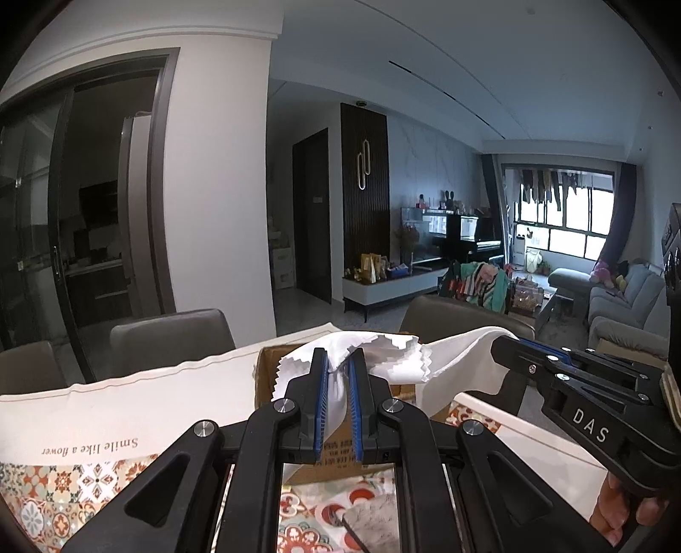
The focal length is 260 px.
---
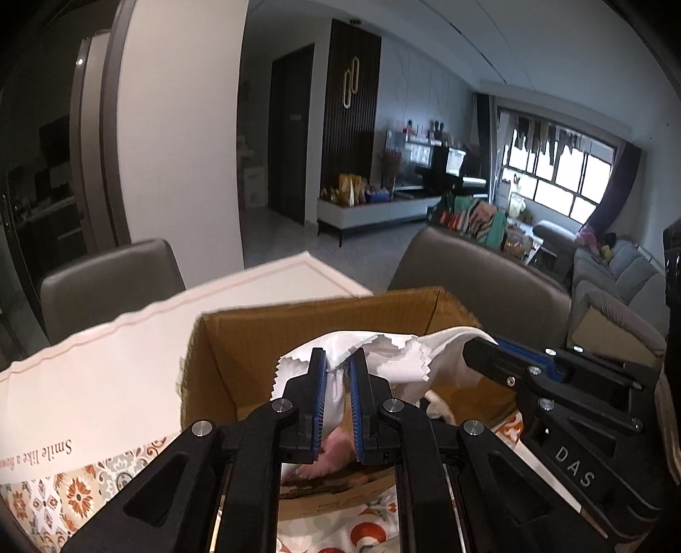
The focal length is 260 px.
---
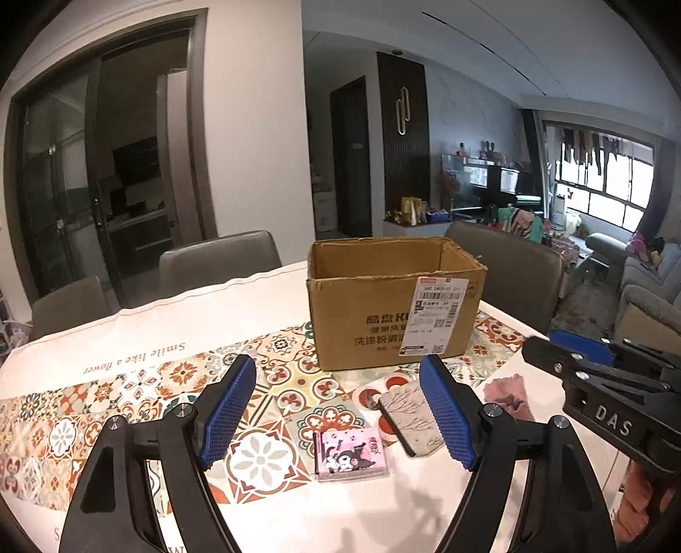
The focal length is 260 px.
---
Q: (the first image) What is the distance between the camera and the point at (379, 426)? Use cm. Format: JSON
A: {"value_cm": 7}
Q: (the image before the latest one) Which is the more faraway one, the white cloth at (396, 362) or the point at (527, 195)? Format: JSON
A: {"value": "point at (527, 195)"}
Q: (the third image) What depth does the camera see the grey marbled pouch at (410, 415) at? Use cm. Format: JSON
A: {"value_cm": 28}
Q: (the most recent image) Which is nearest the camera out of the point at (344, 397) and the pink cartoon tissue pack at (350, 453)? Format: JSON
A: {"value": "pink cartoon tissue pack at (350, 453)"}
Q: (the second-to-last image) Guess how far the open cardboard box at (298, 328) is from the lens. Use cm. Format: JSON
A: {"value_cm": 23}
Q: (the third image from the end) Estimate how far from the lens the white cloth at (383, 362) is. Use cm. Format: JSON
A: {"value_cm": 13}
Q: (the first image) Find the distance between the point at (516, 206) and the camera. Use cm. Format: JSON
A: {"value_cm": 423}
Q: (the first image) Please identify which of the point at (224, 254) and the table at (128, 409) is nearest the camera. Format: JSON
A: {"value": "table at (128, 409)"}
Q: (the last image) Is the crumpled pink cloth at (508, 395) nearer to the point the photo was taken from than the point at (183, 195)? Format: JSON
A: {"value": true}
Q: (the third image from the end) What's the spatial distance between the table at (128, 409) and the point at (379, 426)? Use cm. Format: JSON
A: {"value_cm": 58}
